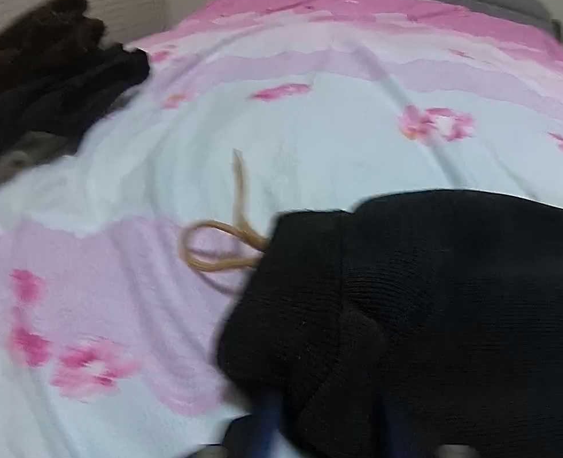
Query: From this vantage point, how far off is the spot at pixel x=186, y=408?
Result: 12.2 cm
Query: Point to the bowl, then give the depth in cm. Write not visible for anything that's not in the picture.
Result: not visible
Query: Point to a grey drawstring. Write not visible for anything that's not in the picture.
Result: not visible
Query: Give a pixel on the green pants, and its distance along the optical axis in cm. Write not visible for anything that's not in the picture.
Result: not visible
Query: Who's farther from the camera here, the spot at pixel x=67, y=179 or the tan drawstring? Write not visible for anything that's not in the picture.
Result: The spot at pixel x=67, y=179
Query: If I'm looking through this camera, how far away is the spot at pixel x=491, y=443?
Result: 8.3 cm
